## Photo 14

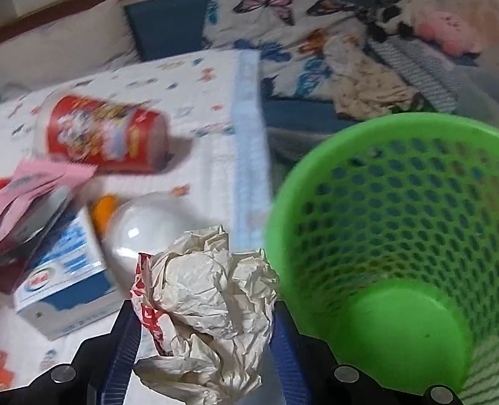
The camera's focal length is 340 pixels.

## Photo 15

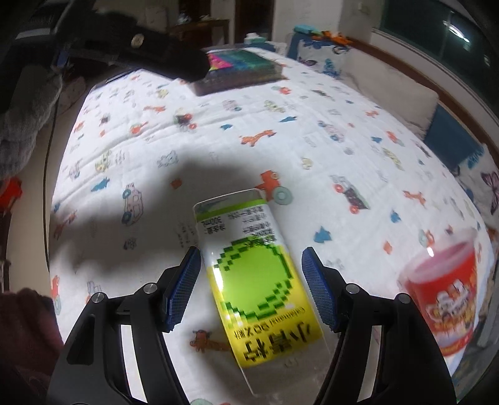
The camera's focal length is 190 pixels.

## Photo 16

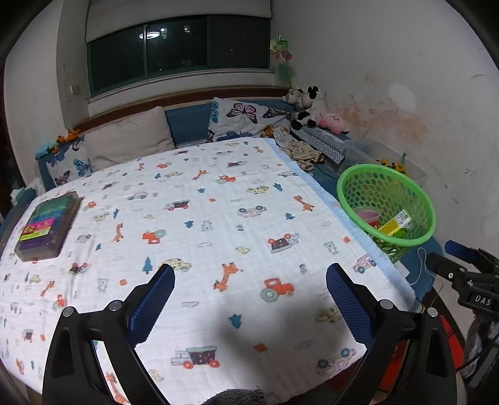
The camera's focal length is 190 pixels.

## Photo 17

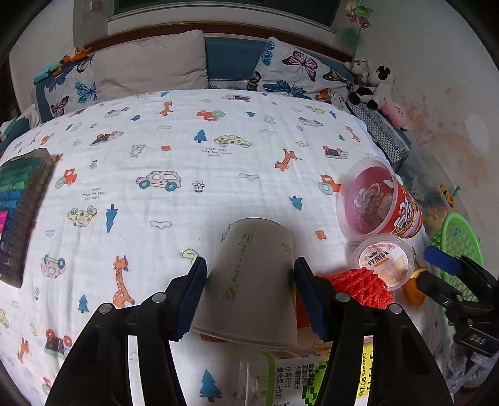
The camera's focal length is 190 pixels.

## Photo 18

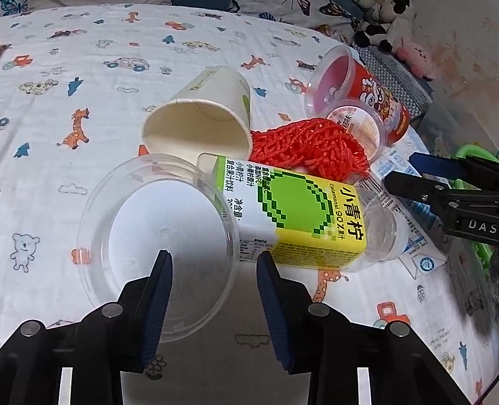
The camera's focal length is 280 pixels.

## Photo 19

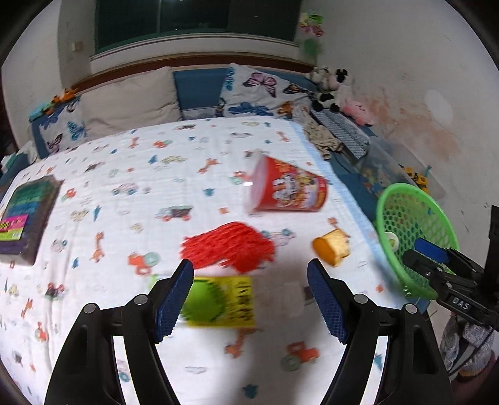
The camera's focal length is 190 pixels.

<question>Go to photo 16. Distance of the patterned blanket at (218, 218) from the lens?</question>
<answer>The camera is 13.5 inches from the patterned blanket at (218, 218).</answer>
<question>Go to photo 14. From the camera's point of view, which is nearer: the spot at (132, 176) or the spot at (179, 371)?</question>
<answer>the spot at (179, 371)</answer>
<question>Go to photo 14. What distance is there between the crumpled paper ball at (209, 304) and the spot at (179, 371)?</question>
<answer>Best guess: 1.0 inches.</answer>
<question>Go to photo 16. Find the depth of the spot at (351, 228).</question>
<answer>I'd estimate 12.6 inches.</answer>
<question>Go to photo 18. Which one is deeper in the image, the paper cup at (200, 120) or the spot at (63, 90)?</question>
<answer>The spot at (63, 90) is deeper.</answer>
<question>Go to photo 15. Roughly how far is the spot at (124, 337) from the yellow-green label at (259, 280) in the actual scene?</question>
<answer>Best guess: 5.1 inches.</answer>
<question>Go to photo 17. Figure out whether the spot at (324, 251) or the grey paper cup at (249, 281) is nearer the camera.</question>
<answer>The closer one is the grey paper cup at (249, 281).</answer>
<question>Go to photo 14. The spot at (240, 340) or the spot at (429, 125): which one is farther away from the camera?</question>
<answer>The spot at (429, 125), I'd say.</answer>
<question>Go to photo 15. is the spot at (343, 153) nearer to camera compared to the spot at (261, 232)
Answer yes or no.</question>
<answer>no</answer>
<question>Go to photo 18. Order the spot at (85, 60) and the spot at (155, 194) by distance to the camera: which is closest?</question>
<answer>The spot at (155, 194) is nearer.</answer>
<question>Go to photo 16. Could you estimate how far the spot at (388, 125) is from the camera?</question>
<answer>31.8 inches from the camera.</answer>
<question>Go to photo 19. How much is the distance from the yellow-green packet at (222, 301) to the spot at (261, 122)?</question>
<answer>That's roughly 18.8 inches.</answer>
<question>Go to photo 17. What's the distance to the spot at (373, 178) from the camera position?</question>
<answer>That's 7.2 inches.</answer>
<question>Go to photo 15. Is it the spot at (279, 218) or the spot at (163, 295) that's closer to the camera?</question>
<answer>The spot at (163, 295).</answer>
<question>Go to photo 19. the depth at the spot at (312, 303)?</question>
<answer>It's 8.2 inches away.</answer>
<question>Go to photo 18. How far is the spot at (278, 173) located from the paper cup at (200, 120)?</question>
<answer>About 2.4 inches.</answer>
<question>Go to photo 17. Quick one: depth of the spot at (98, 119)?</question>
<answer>The depth is 9.6 inches.</answer>
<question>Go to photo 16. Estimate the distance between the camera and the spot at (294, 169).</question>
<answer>That's 19.2 inches.</answer>
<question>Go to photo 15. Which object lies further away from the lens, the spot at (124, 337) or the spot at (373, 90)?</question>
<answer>The spot at (373, 90) sits farther back.</answer>
